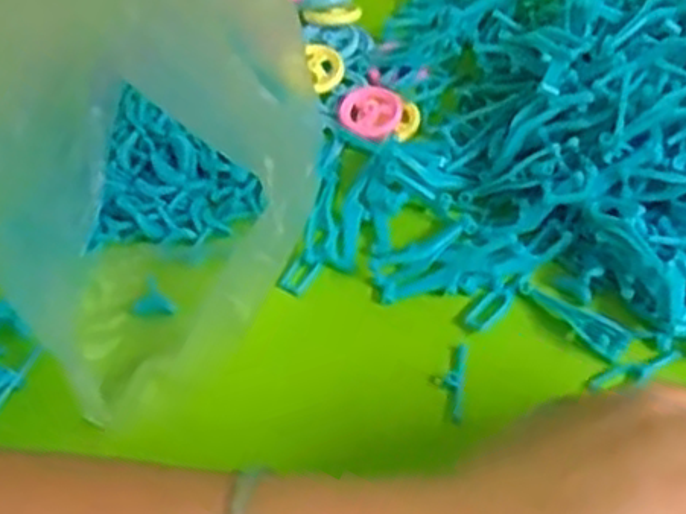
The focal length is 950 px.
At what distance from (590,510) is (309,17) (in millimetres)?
305

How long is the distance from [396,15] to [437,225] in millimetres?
123

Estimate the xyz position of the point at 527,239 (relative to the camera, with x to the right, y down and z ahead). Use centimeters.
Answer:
(7.7, -0.7, 39.4)

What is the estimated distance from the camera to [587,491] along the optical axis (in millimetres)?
254

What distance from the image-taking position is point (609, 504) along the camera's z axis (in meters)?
0.251

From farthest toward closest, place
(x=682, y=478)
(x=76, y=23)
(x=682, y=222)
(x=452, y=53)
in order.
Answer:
(x=452, y=53)
(x=682, y=222)
(x=76, y=23)
(x=682, y=478)

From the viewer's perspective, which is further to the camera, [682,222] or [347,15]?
[347,15]

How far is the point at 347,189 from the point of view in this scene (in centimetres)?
42.8

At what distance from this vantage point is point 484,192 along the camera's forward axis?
16.20 inches

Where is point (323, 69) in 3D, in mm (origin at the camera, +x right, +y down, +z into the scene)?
(-9, -89, 457)

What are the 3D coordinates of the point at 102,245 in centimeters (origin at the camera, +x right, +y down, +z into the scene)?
(-10.4, -0.5, 42.4)

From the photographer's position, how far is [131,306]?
40.1 cm

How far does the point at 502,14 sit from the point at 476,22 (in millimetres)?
14

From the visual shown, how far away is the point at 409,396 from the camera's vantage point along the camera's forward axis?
0.374 metres

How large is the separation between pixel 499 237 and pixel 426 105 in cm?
8.9

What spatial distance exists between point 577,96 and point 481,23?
0.082 metres

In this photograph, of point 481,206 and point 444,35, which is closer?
point 481,206

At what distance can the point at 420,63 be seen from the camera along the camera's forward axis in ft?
1.517

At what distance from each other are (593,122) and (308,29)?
15.4 centimetres

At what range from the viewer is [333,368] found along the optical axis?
0.382 metres

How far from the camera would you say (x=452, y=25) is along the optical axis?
1.513 feet

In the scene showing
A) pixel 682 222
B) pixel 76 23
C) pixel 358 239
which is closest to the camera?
pixel 76 23

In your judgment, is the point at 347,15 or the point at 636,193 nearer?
the point at 636,193
